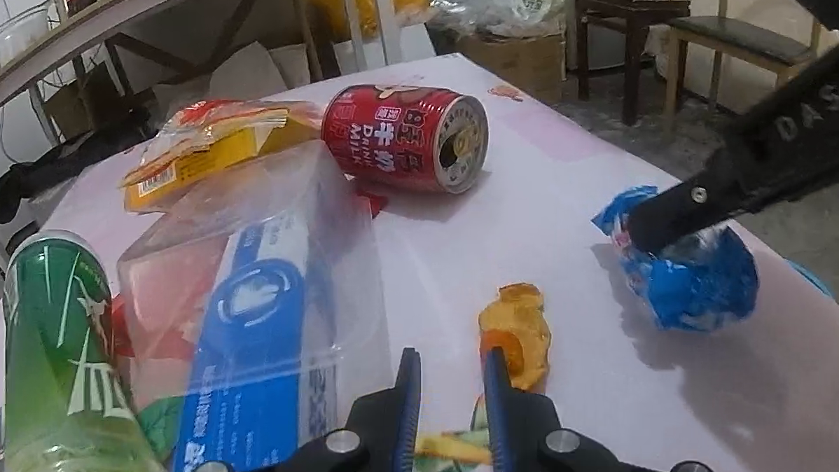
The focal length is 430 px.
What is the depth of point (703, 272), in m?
0.140
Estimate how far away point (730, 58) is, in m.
1.245
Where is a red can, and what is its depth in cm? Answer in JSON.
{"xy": [407, 137], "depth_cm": 23.2}
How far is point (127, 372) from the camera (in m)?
0.176
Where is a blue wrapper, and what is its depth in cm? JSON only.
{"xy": [702, 282], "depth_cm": 13.9}
